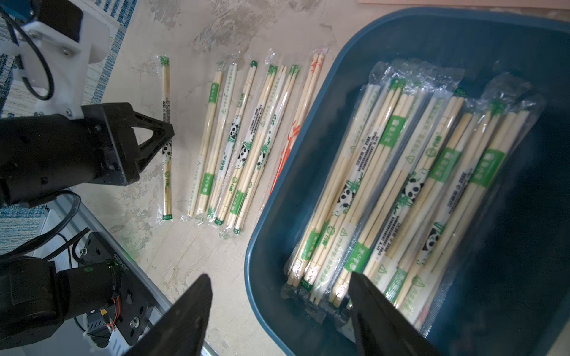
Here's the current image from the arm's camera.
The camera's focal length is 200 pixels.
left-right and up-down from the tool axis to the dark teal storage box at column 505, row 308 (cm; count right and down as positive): [13.7, 3.5]
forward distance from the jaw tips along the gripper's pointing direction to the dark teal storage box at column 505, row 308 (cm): 1.5
